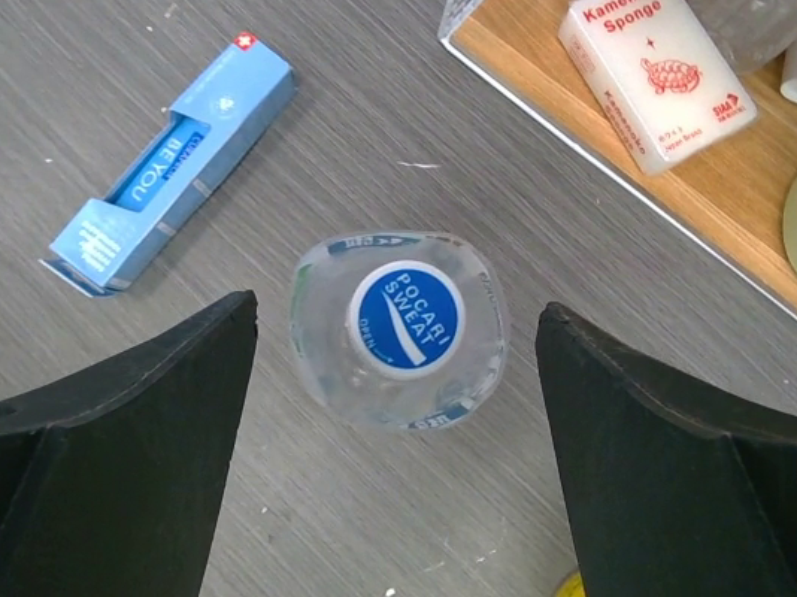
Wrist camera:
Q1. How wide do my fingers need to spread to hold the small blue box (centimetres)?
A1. 4.4

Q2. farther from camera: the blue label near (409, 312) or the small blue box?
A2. small blue box

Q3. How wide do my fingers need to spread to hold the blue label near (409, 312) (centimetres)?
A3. 2.6

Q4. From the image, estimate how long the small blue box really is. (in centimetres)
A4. 16.5

